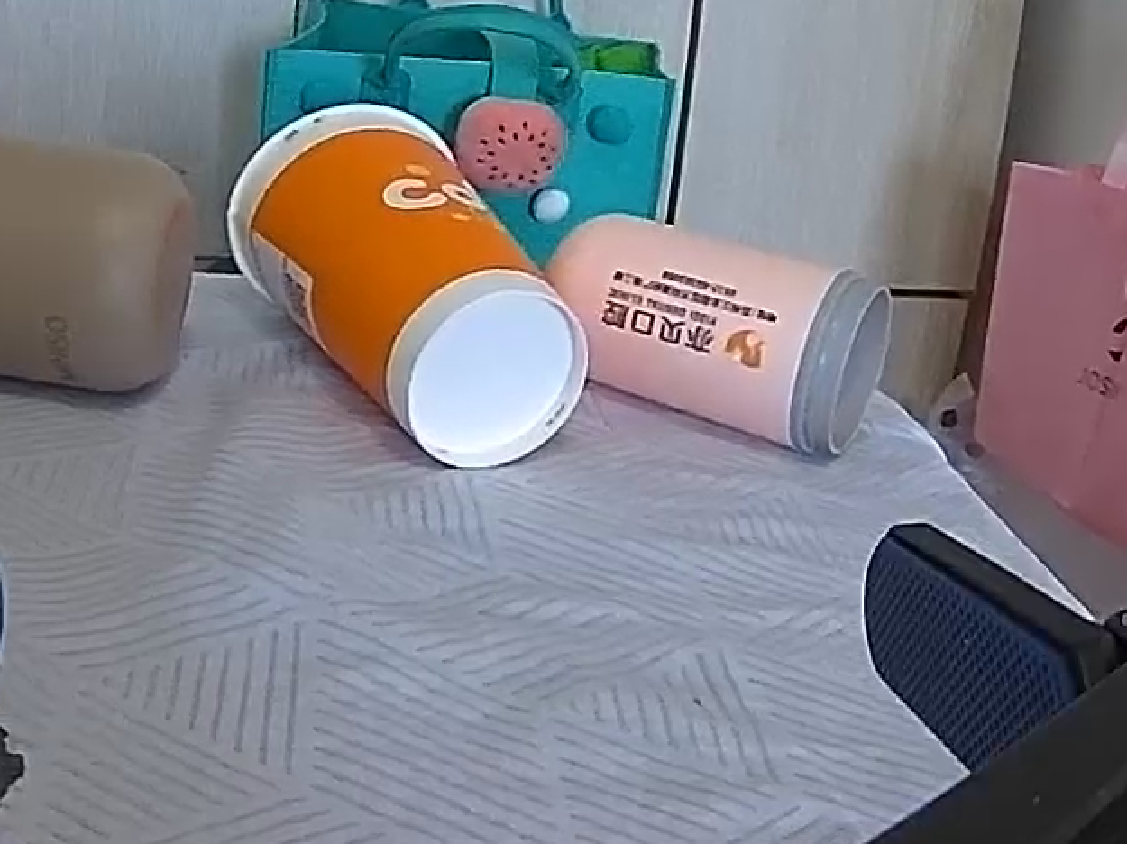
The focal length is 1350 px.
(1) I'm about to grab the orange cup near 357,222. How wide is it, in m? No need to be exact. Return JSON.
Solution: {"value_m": 0.07}
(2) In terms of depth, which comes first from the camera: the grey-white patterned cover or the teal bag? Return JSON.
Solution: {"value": "grey-white patterned cover"}
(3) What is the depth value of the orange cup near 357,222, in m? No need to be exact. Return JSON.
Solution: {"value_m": 0.43}
